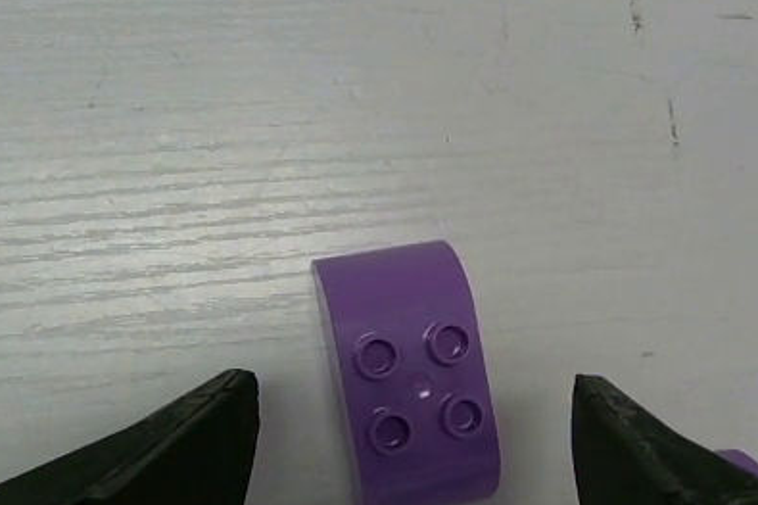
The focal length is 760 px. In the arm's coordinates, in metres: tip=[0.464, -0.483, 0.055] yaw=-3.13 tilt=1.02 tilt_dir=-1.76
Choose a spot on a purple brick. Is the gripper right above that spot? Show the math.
Purple brick: pixel (411, 360)
Where the gripper would land: (398, 387)
Offset right in the image ≈ 0.003 m
Offset up in the image ≈ 0.006 m
Image right, in the arm's axes = (cos(yaw), sin(yaw)) = (cos(-3.13), sin(-3.13)) = (-1.000, -0.012)
Image up, in the arm's axes = (-sin(yaw), cos(yaw)) = (0.012, -1.000)
Move = offset right * image right + offset up * image up = 0.003 * (-1.000, -0.012) + 0.006 * (0.012, -1.000) = (-0.003, -0.006) m
Goal = tip + move = (0.464, -0.483) + (-0.003, -0.006) = (0.461, -0.489) m
Length of the move = sqrt((-0.003)^2 + (-0.006)^2) = 0.007 m
Lined up (within 0.02 m)? 0.007 < 0.02, so yes
